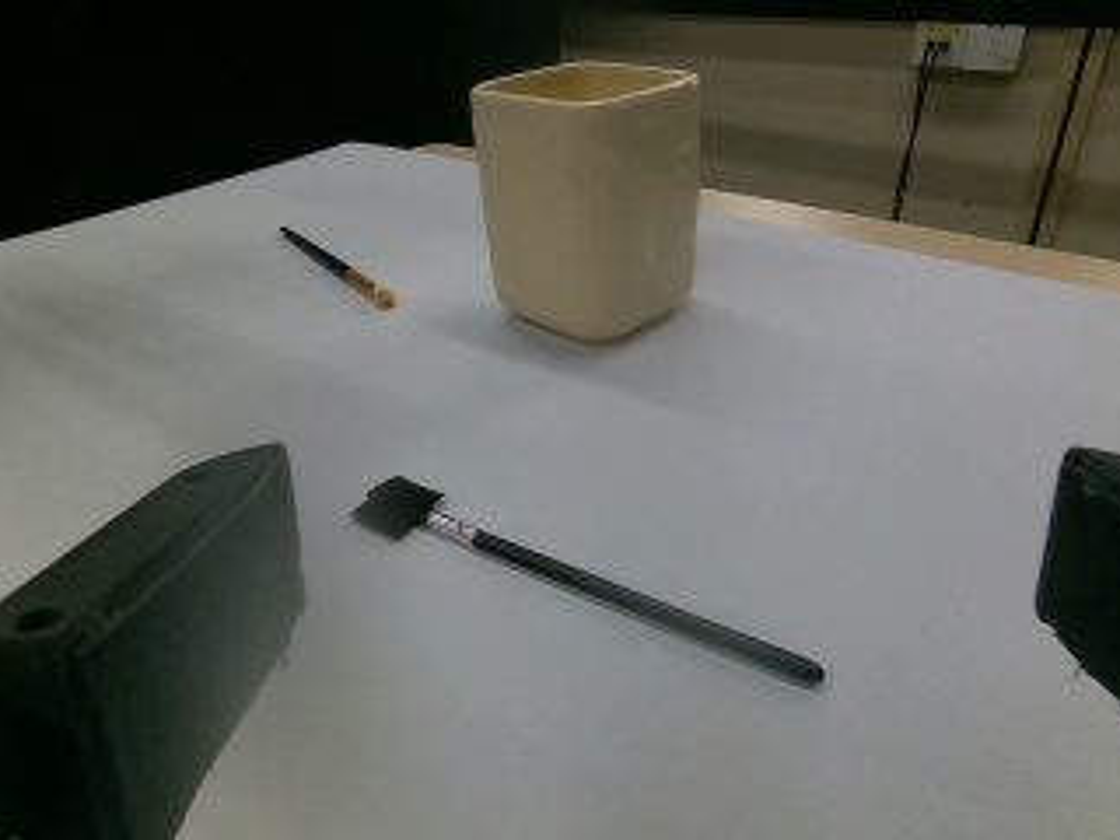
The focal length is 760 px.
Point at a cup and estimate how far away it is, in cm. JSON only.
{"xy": [586, 124], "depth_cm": 30.0}
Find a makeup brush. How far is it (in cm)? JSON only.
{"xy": [334, 264], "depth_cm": 45.0}
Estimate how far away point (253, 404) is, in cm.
33.2
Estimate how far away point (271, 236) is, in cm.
51.3
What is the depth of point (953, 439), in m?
0.290
